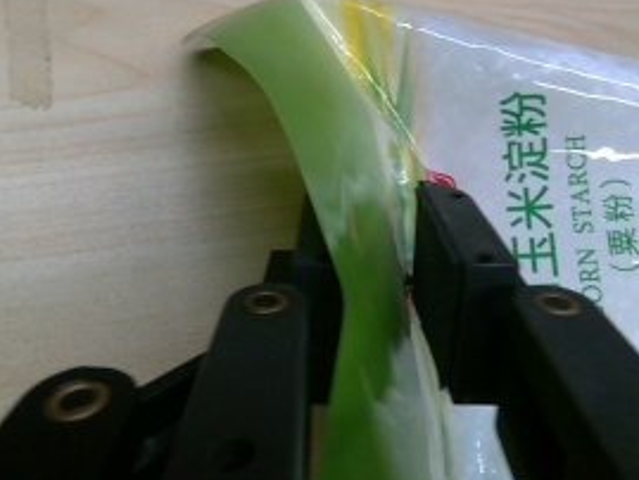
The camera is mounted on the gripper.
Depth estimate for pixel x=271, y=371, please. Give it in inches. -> 2.5 inches
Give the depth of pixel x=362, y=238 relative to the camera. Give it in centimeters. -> 9.4 centimeters
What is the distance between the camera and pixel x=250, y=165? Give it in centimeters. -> 14.5 centimeters
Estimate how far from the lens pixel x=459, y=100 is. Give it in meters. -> 0.134 meters
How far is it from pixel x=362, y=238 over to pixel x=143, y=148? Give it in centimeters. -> 7.4 centimeters
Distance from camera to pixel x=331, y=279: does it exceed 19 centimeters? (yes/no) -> no
